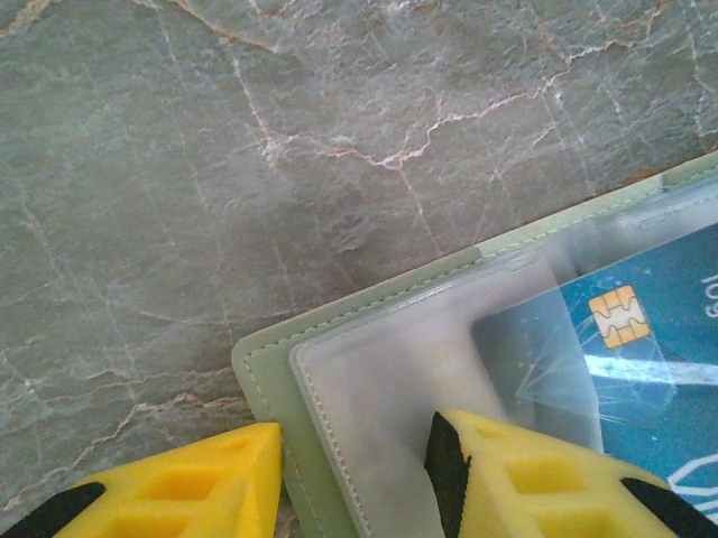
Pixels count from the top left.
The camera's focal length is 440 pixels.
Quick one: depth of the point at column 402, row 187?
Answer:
9.5 cm
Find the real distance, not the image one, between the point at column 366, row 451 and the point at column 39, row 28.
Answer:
10.8 cm
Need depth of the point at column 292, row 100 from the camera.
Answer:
9.2 cm
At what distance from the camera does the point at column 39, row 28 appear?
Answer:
8.6 cm
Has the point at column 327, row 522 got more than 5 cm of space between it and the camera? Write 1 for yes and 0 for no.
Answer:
1
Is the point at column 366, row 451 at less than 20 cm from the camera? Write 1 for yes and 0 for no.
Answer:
1
